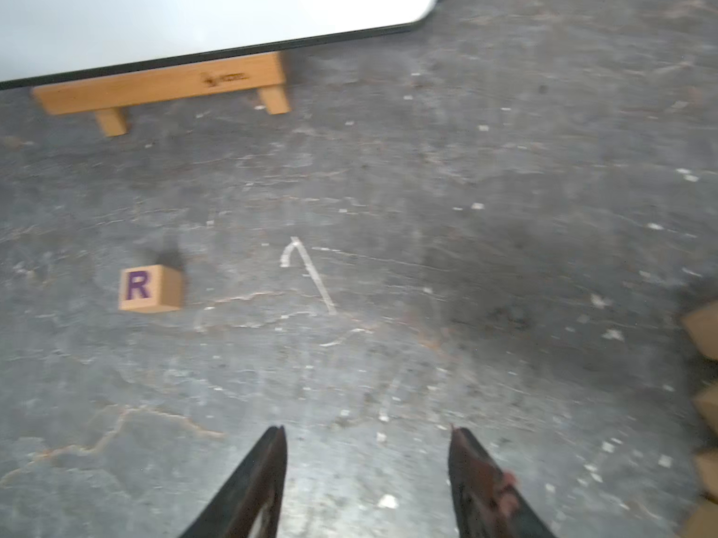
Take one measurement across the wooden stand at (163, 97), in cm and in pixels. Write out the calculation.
True size ≈ 19.2 cm
Edge pixels: (49, 113), (284, 81)
Size in the image = √((284 - 49)² + (113 - 81)²) = 237 px
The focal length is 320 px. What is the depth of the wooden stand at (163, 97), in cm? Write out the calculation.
Distance = focal length · true size / size in the image = 320 · 19.2 / 237 = 25.9 cm
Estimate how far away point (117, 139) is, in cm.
29.8
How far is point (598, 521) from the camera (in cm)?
20.9
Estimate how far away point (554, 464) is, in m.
0.218
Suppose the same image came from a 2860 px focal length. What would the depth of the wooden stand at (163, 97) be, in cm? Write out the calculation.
Distance = focal length · true size / size in the image = 2860 · 19.2 / 237 = 231.7 cm
